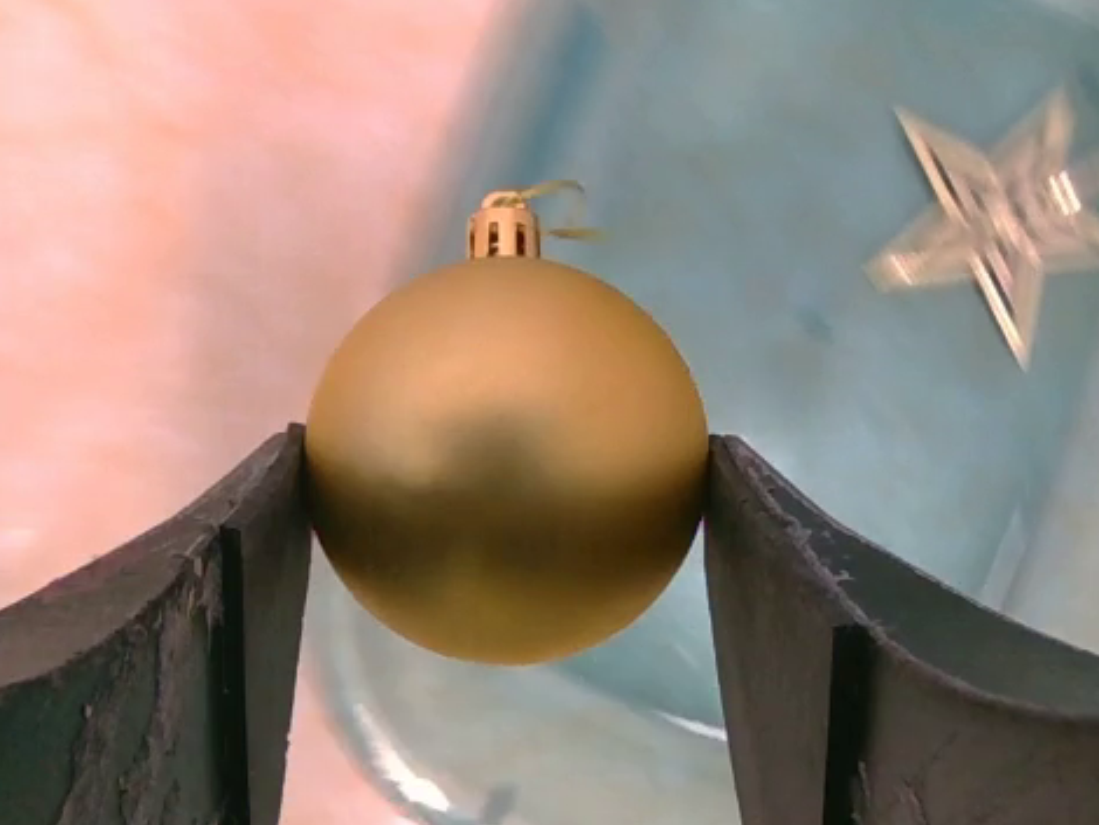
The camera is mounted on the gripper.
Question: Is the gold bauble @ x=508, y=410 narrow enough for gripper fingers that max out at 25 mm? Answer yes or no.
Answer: no

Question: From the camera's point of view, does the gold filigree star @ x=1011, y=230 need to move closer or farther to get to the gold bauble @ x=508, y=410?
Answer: closer

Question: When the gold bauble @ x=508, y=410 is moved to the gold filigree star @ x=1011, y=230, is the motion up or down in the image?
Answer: up

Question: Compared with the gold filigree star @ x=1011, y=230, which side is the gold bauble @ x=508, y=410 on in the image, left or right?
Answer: left

